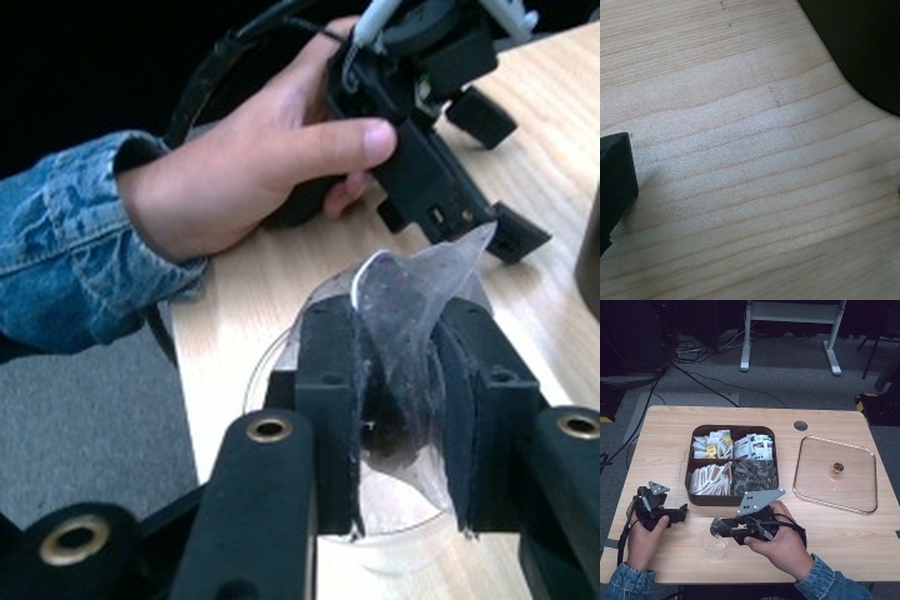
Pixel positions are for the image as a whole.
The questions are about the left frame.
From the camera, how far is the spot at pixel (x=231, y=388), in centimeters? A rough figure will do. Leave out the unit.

27

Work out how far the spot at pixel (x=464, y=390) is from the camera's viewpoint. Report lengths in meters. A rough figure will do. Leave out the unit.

0.08

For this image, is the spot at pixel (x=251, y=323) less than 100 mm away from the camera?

no

